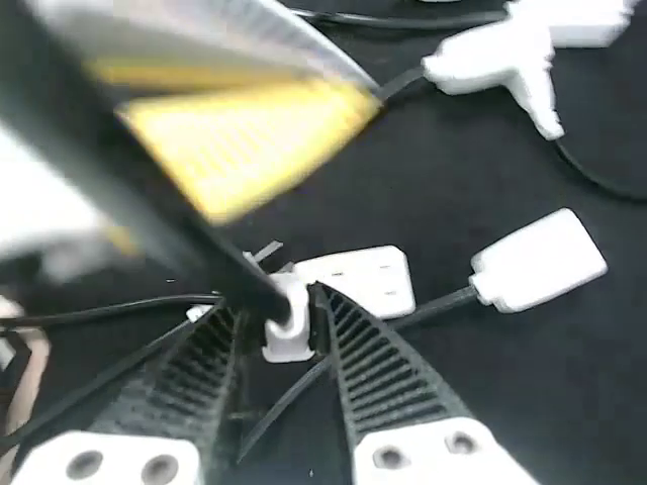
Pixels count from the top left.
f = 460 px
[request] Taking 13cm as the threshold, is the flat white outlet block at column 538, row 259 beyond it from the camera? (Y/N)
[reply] Y
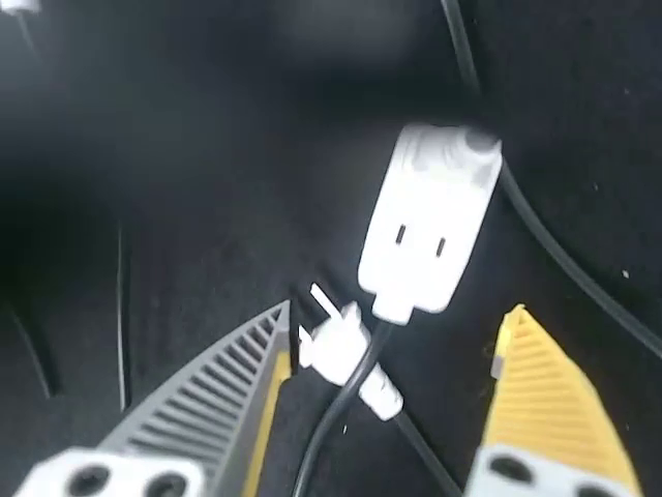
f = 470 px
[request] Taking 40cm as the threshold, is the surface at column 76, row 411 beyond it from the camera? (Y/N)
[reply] N
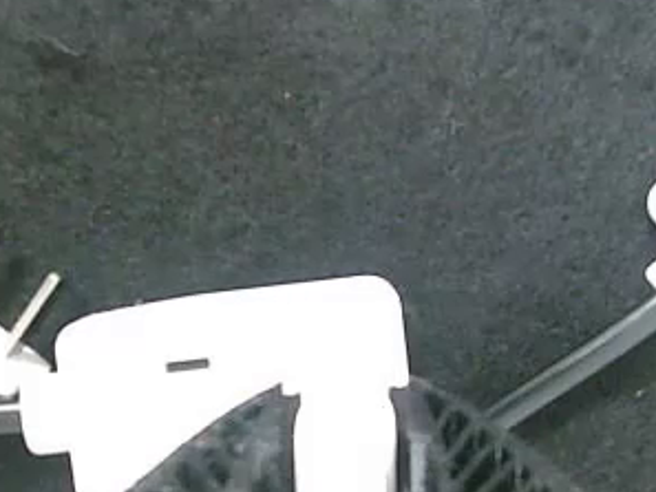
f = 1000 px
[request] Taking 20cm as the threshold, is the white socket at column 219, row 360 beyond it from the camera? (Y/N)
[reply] N
